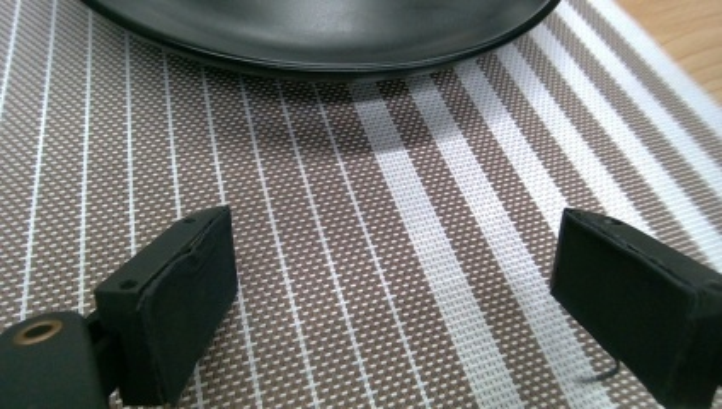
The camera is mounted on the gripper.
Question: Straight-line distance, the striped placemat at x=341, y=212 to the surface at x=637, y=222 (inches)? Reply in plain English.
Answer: Measured in 3D, the distance from the striped placemat at x=341, y=212 to the surface at x=637, y=222 is 3.9 inches.

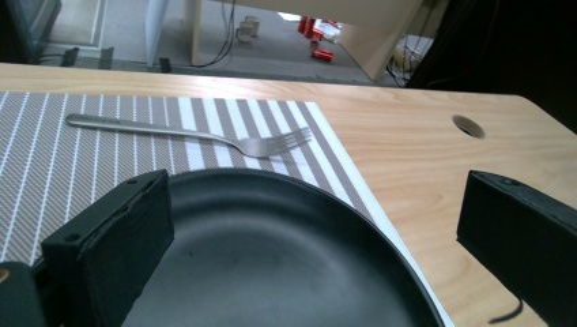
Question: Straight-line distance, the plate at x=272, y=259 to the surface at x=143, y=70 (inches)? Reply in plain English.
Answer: Measured in 3D, the distance from the plate at x=272, y=259 to the surface at x=143, y=70 is 56.8 inches.

